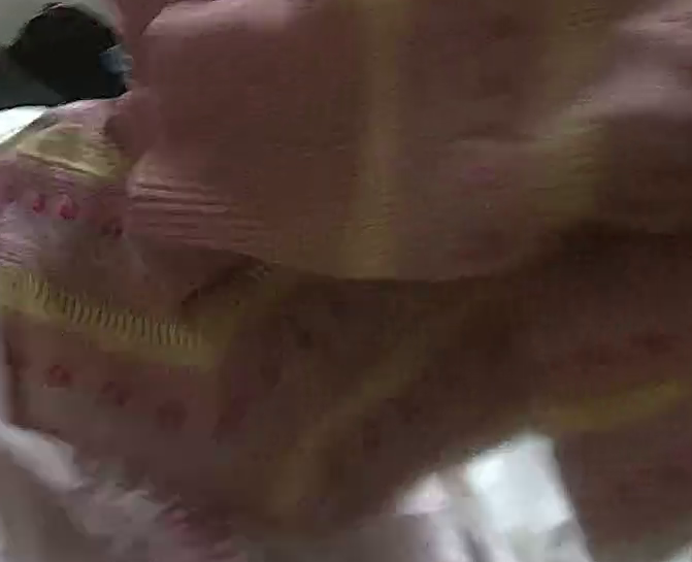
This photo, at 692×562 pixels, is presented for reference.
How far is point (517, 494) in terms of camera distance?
0.390 m

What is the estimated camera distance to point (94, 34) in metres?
1.650

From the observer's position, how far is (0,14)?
5.290 ft

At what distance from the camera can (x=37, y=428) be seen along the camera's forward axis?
0.192m
